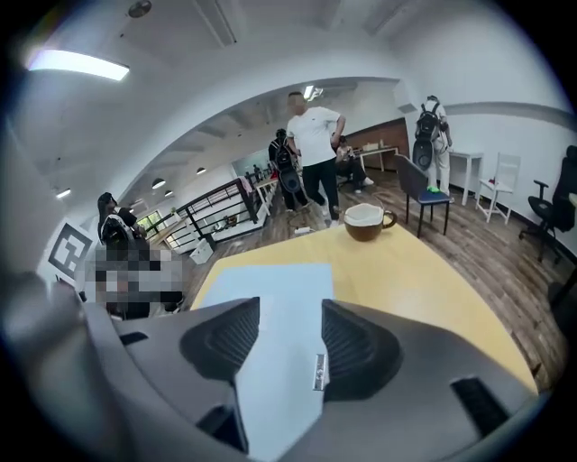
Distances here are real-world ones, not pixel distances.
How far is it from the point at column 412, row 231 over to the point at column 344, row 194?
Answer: about 1.80m
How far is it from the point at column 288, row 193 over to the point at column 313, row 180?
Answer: about 1.13m
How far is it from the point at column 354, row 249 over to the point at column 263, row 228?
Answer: about 2.33m
